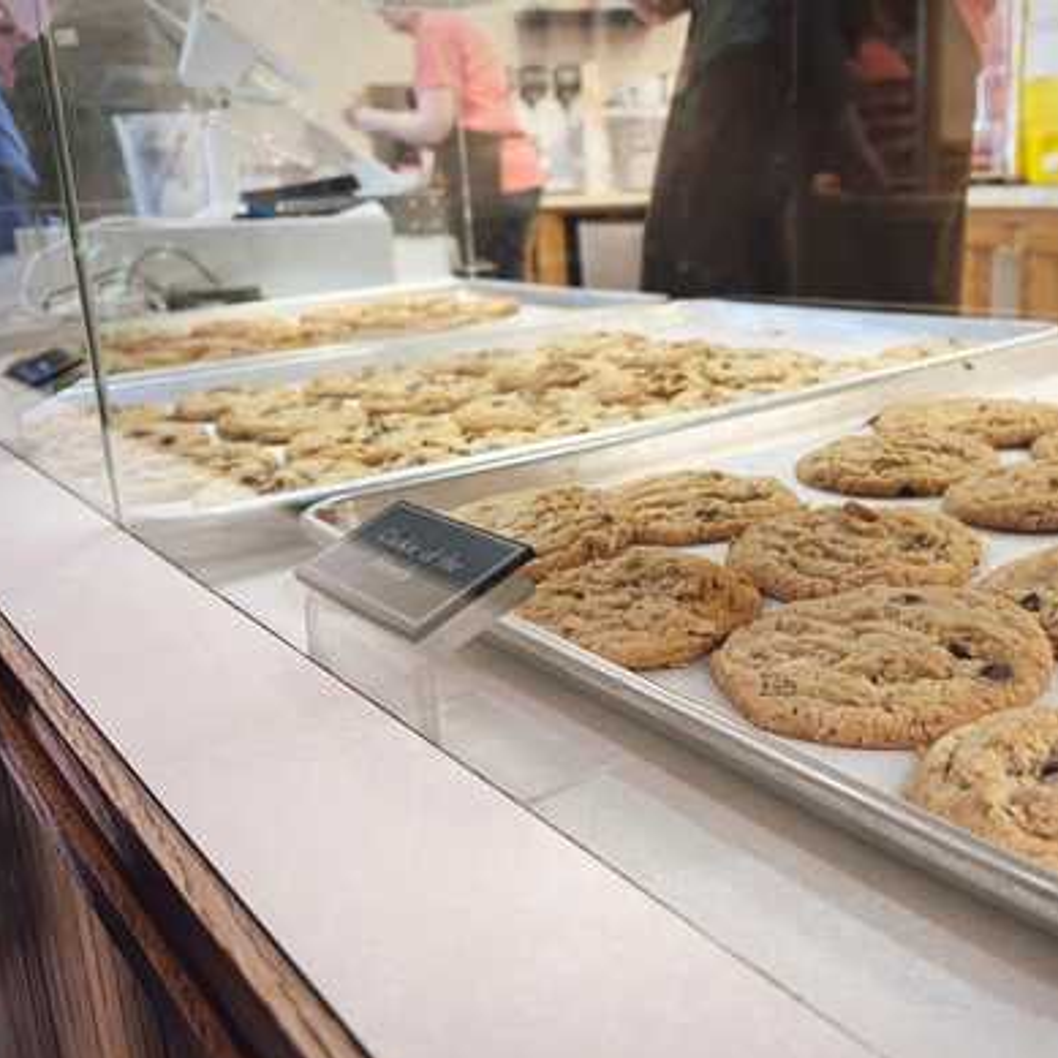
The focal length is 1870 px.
Need to know how long the tray of cookies at pixel (471,401) is before moving on. Answer: 51.8 cm.
Now determine: the metal baking sheet at pixel (613,319) or the small printed sign card at pixel (414,569), which is farther from the camera? Answer: The metal baking sheet.
How long is it, the metal baking sheet at pixel (613,319)? Answer: 60.1 cm.
the depth at the tray of cookies at pixel (471,401)? Answer: 96.8 cm.
